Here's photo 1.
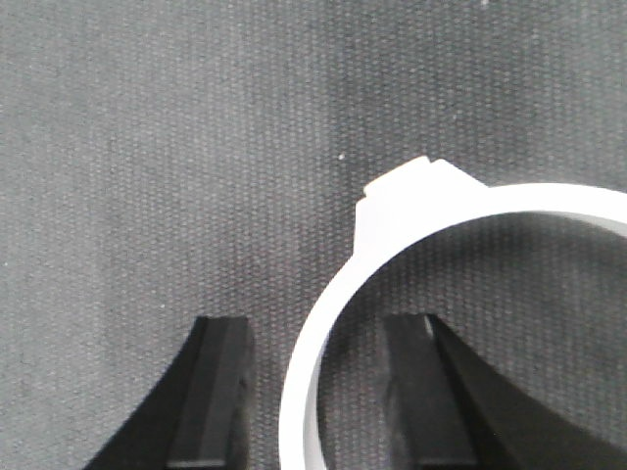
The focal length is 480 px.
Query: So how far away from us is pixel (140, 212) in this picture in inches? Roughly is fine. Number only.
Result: 6
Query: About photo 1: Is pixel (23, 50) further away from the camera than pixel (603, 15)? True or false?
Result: True.
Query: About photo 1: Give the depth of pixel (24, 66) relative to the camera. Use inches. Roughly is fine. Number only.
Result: 6
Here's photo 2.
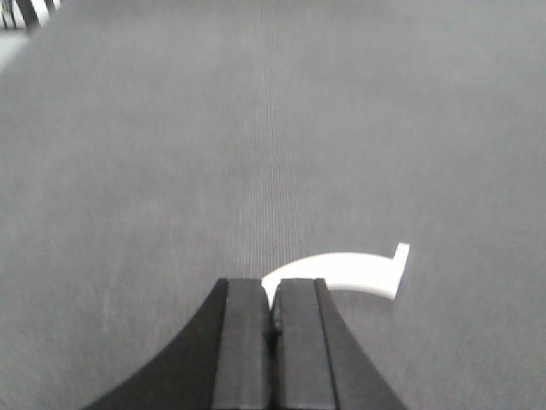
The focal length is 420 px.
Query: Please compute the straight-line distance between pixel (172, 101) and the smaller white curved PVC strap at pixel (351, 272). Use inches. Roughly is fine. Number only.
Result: 11
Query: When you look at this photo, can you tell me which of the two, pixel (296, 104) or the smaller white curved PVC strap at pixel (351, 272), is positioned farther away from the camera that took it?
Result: pixel (296, 104)
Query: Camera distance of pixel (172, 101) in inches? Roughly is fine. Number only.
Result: 18
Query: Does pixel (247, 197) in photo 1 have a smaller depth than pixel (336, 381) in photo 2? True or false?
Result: False.
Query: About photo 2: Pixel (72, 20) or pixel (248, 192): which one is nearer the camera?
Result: pixel (248, 192)
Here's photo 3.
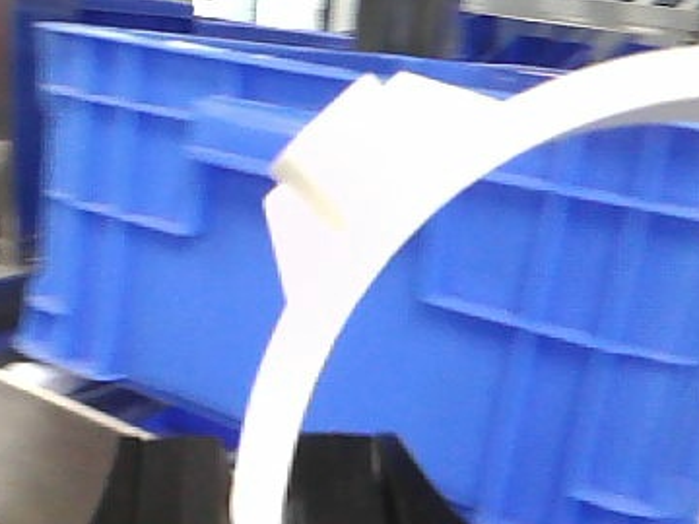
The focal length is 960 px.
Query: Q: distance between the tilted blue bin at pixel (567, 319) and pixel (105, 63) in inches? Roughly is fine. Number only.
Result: 10
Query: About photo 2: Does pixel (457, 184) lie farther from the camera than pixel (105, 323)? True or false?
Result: True.
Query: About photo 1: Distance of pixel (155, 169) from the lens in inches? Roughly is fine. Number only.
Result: 6
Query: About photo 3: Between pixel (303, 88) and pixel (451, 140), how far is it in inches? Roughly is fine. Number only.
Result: 12
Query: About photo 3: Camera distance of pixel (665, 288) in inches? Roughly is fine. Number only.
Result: 14
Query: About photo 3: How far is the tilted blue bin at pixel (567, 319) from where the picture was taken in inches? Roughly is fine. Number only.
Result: 14
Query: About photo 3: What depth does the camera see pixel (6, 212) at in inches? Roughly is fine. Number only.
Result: 24
